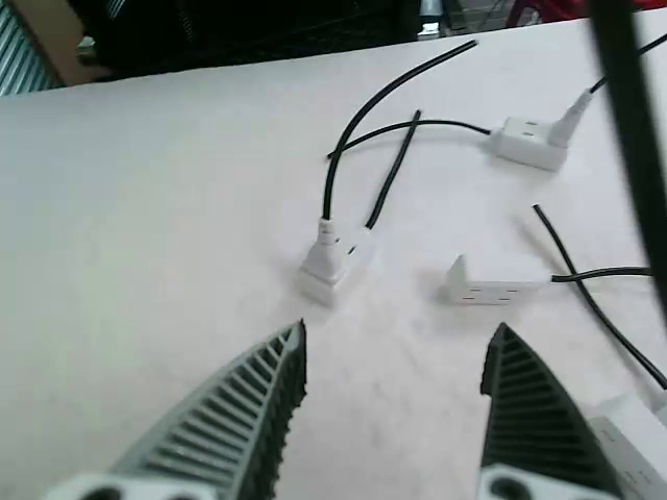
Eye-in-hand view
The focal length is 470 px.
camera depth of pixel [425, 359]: 29.4 centimetres
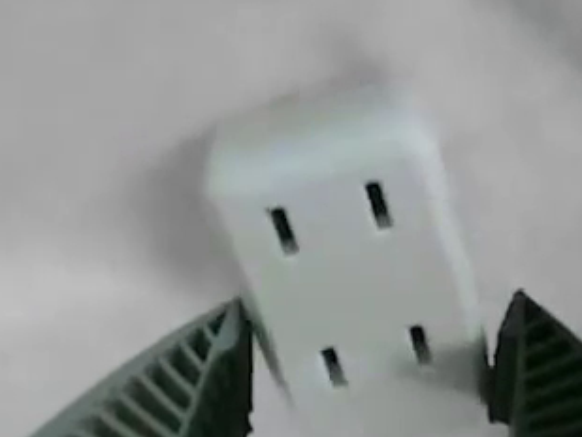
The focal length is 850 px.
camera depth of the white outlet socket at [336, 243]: 11.4 centimetres
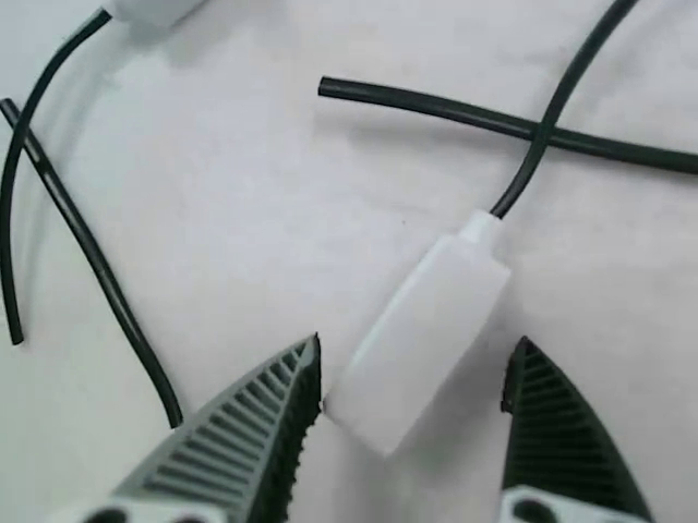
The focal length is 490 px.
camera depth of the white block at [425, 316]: 12.7 centimetres
